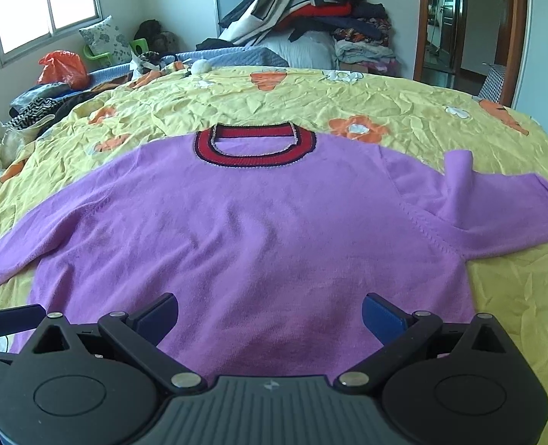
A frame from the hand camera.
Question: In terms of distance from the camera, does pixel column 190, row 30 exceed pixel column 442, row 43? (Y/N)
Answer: N

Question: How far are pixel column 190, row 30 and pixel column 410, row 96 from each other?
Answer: Going straight from pixel column 190, row 30 to pixel column 410, row 96 covers 8.9 feet.

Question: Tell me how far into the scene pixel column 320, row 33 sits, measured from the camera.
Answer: The distance between the camera and pixel column 320, row 33 comes out to 5.4 feet.

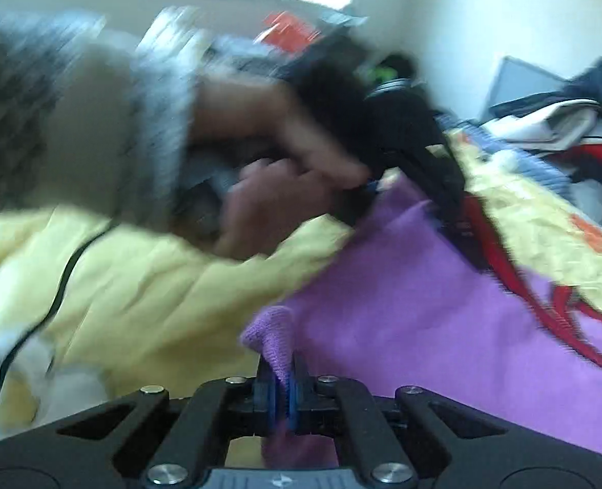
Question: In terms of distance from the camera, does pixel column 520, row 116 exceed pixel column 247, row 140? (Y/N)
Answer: Y

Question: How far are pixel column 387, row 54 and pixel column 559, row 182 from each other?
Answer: Going straight from pixel column 387, row 54 to pixel column 559, row 182 covers 7.9 feet.

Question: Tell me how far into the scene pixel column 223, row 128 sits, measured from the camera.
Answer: The distance between the camera and pixel column 223, row 128 comes out to 0.6 feet.

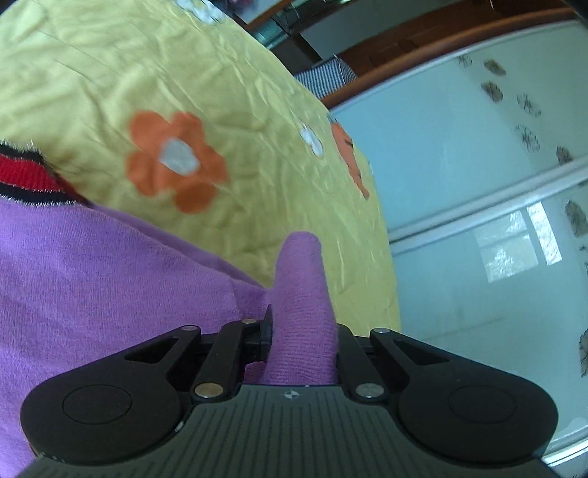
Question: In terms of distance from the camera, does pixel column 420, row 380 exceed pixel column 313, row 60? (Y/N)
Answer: N

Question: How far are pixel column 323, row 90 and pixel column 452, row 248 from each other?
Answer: Going straight from pixel column 323, row 90 to pixel column 452, row 248 covers 3.7 feet.

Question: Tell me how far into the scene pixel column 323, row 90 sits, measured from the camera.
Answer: The distance between the camera and pixel column 323, row 90 comes out to 4.4 feet.

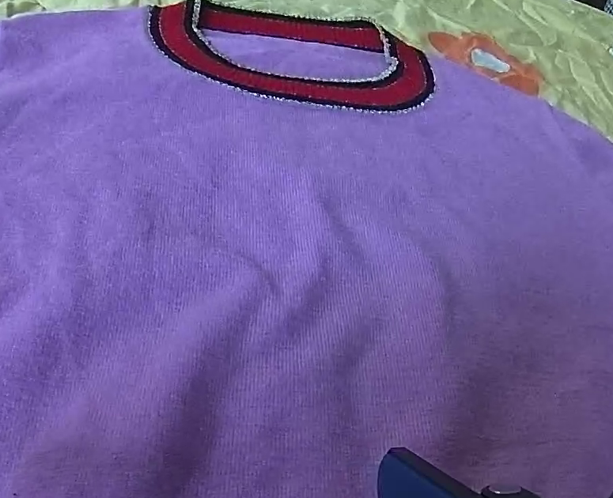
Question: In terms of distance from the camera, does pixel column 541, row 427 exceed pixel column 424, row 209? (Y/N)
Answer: N

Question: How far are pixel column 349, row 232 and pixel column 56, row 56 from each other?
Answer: Going straight from pixel column 349, row 232 to pixel column 56, row 56 covers 0.6 feet.

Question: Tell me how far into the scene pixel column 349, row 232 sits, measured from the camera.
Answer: The distance between the camera and pixel column 349, row 232 comes out to 0.8 feet.

